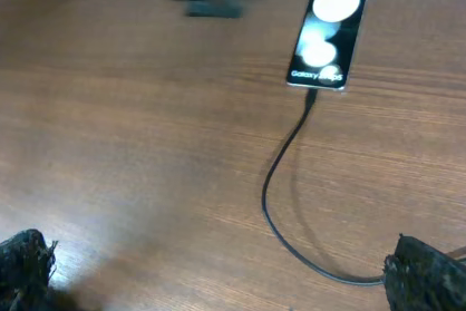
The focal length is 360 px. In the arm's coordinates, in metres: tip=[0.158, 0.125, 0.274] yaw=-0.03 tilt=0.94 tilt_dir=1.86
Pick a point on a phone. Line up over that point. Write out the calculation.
Phone: at (322, 55)
Going straight down, the gripper lands at: (345, 280)
Error right in the picture ≈ 0.008 m, ignoring height (the point only appears left of the landing spot because of the viewpoint)
Error up in the picture ≈ 0.247 m
Picture right, in the arm's axes = (cos(yaw), sin(yaw)) = (cos(-0.03), sin(-0.03)) = (1.000, -0.030)
Picture up, in the arm's axes = (-sin(yaw), cos(yaw)) = (0.030, 1.000)
Move = error right × picture right + error up × picture up = 0.008 × (1.000, -0.030) + 0.247 × (0.030, 1.000) = (0.015, 0.247) m
Goal = tip + move = (0.158, 0.125) + (0.015, 0.247) = (0.173, 0.372) m
Length of the move = √(0.015² + 0.247²) = 0.247 m
Lined up to begin with (within 0.02 m)? 0.247 ≥ 0.02, so no
